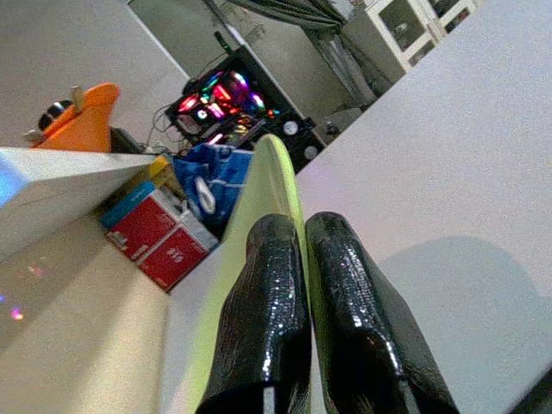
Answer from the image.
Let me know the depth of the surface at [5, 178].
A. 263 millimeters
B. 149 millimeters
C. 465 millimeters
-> A
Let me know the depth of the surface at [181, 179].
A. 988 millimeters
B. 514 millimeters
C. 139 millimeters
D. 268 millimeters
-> A
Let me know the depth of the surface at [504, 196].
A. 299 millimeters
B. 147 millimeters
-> A
